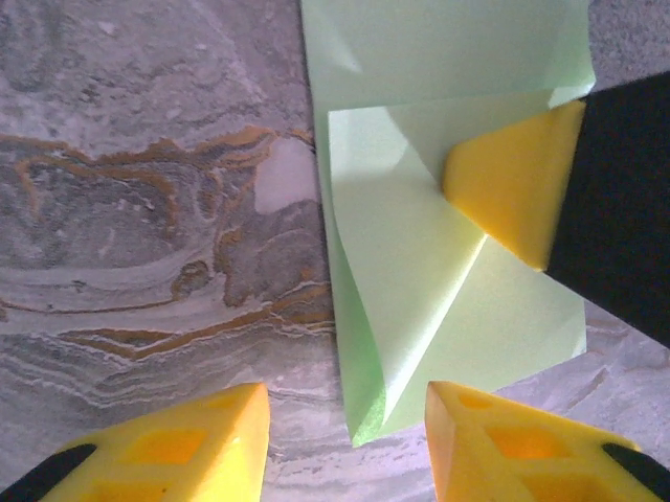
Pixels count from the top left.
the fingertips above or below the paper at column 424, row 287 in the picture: below
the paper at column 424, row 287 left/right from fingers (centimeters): right 2.3
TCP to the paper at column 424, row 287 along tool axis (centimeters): 3.6
